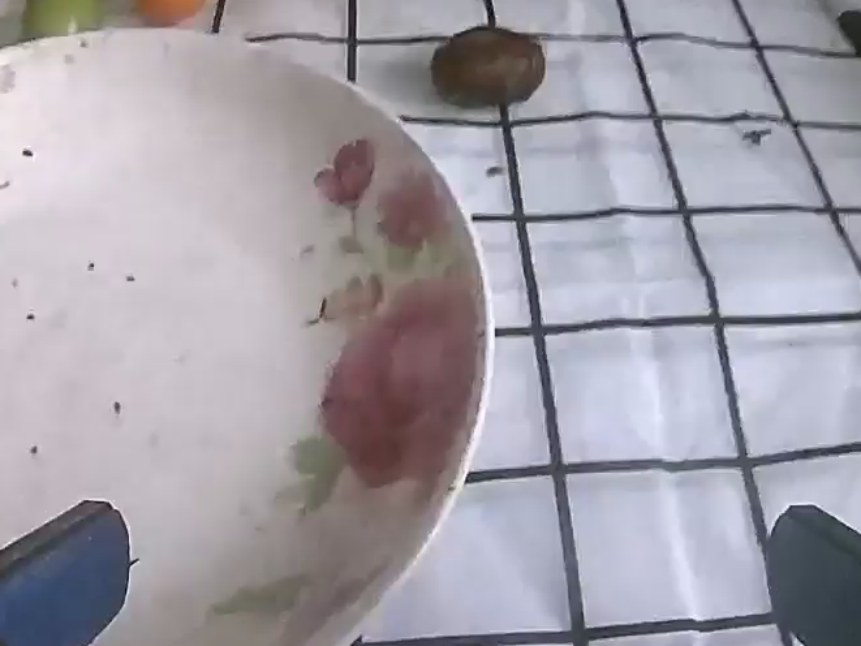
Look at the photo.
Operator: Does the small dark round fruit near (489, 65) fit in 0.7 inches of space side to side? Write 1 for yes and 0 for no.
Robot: 0
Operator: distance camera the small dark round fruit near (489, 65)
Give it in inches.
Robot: 11.3
